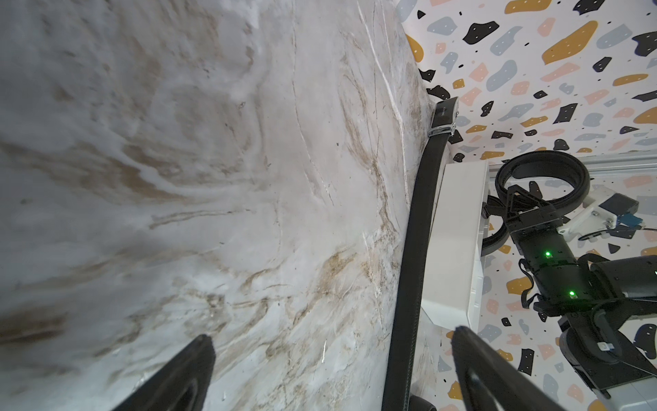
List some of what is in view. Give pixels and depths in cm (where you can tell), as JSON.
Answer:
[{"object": "white box", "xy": [455, 242], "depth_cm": 41.5}, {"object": "coiled black belt", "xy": [542, 171]}]

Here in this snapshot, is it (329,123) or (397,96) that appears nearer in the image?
(329,123)

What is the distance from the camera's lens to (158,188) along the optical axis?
0.358 ft

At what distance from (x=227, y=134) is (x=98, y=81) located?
54 mm

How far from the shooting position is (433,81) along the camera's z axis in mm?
442

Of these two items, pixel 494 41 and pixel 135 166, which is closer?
pixel 135 166

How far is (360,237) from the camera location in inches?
9.87

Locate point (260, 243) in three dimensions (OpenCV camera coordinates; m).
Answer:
(-0.043, 0.019, 0.154)

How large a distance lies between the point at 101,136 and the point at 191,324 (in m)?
0.092

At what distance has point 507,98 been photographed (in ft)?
1.466

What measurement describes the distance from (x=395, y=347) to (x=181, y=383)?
12.38 inches

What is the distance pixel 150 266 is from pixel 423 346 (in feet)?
1.629

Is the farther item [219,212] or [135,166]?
[219,212]

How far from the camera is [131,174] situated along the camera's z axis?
102mm

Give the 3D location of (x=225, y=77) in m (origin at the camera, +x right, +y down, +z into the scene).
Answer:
(-0.056, -0.073, 0.131)

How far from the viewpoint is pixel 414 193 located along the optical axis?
37.0 cm

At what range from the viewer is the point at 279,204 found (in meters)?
0.165

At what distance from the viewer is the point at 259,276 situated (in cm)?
15.5
